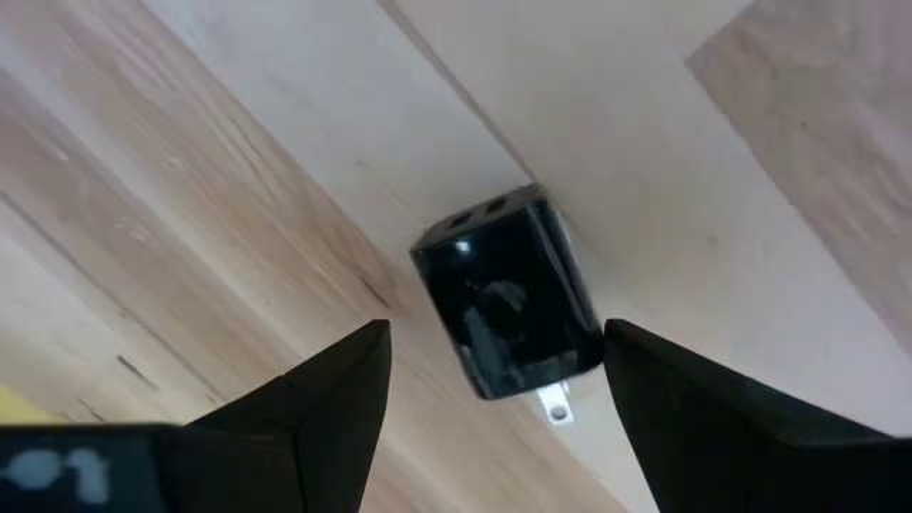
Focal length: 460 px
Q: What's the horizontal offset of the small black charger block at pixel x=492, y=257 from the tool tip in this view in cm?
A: 0.3 cm to the left
